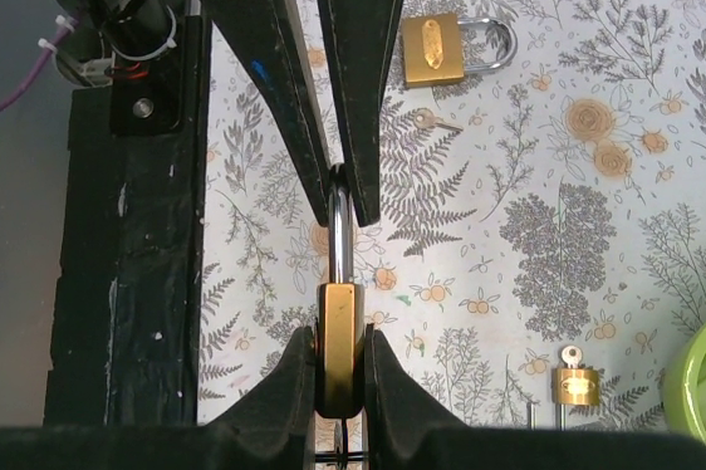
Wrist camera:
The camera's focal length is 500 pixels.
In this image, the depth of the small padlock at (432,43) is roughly 0.429 m.
